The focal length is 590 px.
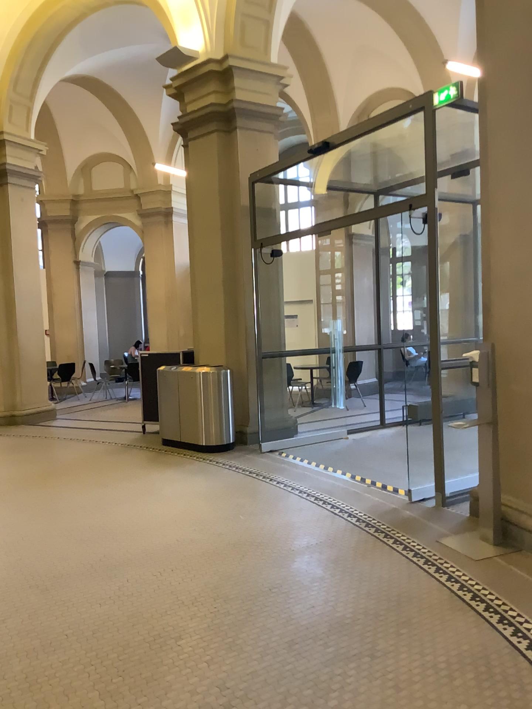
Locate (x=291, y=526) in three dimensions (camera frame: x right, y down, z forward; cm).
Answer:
(19, 132, 432)

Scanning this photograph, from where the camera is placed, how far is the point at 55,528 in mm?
4402

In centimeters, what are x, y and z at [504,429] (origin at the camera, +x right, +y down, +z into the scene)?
(154, 53, 379)

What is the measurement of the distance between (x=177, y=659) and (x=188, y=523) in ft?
5.82

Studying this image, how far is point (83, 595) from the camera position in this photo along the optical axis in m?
3.33

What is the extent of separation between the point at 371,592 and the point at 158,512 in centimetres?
205

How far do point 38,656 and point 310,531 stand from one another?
78.7 inches

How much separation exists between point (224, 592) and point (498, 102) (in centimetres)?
353

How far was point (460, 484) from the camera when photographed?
4715mm

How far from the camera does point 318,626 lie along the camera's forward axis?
291 centimetres

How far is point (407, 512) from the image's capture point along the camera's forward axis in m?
4.47

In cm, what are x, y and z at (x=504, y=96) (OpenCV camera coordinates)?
(157, -164, 387)

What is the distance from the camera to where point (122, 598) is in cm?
328

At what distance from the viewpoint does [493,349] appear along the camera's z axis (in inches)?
153

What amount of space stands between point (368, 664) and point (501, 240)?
2.75 m

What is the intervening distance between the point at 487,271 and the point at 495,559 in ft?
6.12

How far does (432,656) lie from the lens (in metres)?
2.62

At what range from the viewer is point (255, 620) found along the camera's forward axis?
298cm
